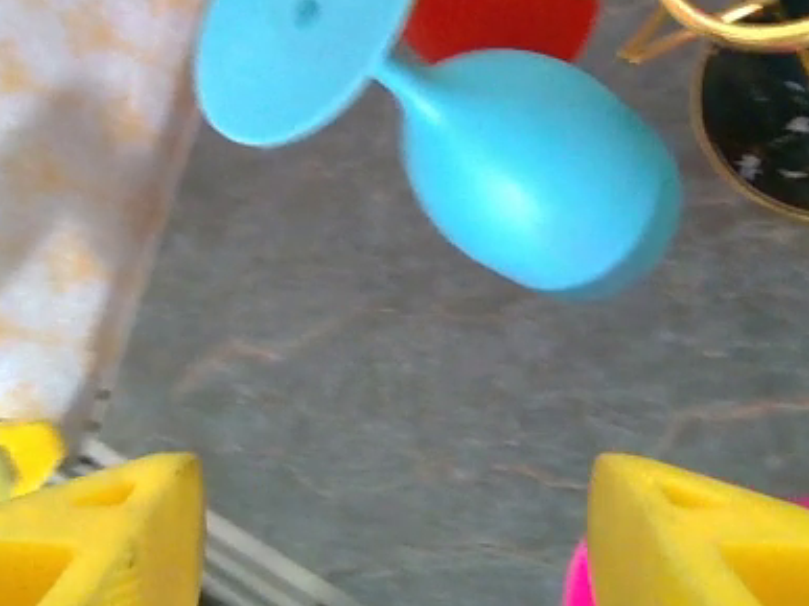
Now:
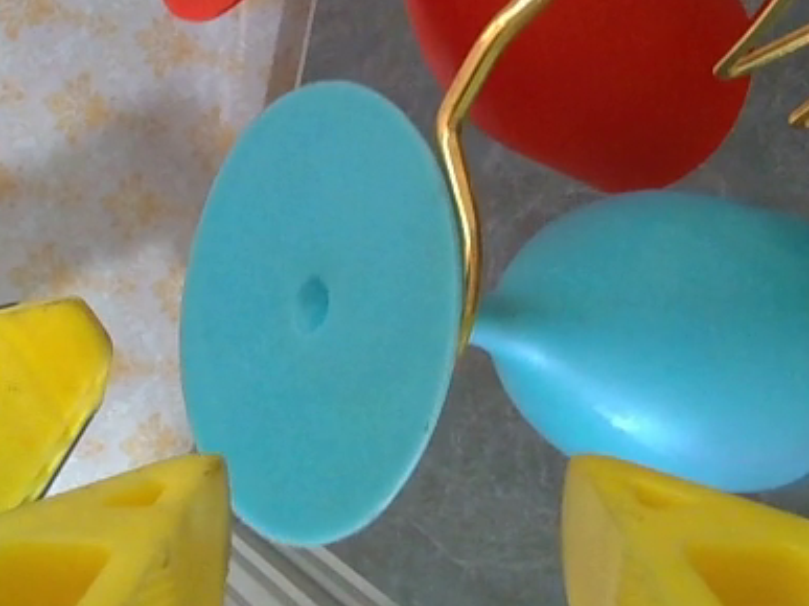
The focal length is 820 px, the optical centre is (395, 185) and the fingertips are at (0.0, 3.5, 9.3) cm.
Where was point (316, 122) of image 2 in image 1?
out of view
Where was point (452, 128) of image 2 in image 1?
out of view
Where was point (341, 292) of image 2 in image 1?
[326, 3]
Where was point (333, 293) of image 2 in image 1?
[320, 5]
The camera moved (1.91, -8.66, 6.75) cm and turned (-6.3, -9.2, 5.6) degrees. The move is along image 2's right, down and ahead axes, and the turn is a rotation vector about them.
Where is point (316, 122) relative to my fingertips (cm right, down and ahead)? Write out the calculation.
In image 1: out of view, so can't triangulate
Estimated depth ≈ 14.0 cm
Right of the camera = (x − centre x) × depth / focal length = (316 − 395) × 14.0 / 820 = -1.3 cm
Down from the camera = (y − centre y) × depth / focal length = (122 − 185) × 14.0 / 820 = -1.1 cm
From the fingertips = (right, down, depth) − fingertips = (-1.3, -1.1, 14.0) − (0.0, 3.5, 9.3) = (-1.3, -4.6, 4.7) cm
If I closed now, would that point be between the fingertips? no
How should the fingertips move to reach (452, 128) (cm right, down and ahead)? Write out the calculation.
In image 1: out of view, so can't triangulate
Estimated depth ≈ 12.0 cm
Right of the camera = (x − centre x) × depth / focal length = (452 − 395) × 12.0 / 820 = 0.8 cm
Down from the camera = (y − centre y) × depth / focal length = (128 − 185) × 12.0 / 820 = -0.8 cm
From the fingertips = (right, down, depth) − fingertips = (0.8, -0.8, 12.0) − (0.0, 3.5, 9.3) = (0.8, -4.3, 2.7) cm
If I closed now, would that point be between the fingertips? no
